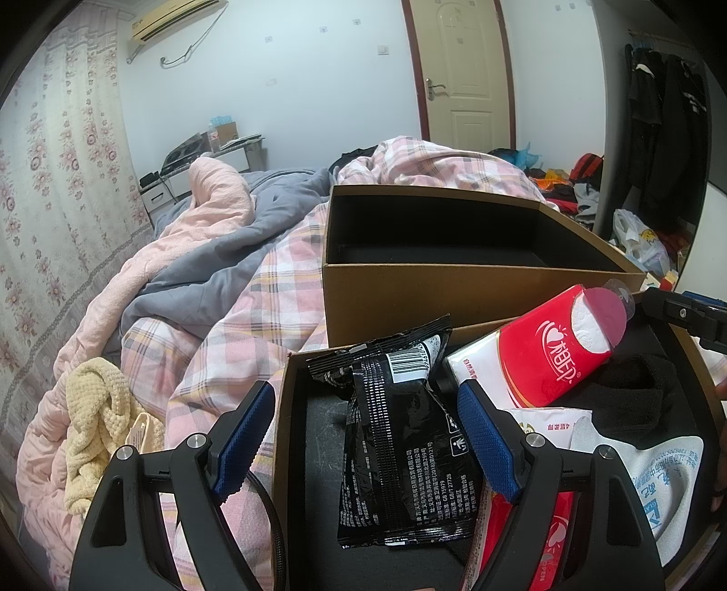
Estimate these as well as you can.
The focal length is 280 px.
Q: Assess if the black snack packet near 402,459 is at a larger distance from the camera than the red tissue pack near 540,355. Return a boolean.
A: false
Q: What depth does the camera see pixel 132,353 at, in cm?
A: about 25.4 centimetres
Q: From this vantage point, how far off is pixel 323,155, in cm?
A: about 185.8 centimetres
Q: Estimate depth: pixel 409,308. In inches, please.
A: about 6.5 inches
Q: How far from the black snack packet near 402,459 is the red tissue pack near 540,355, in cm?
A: about 8.7 centimetres
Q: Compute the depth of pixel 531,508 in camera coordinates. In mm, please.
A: about 44 millimetres
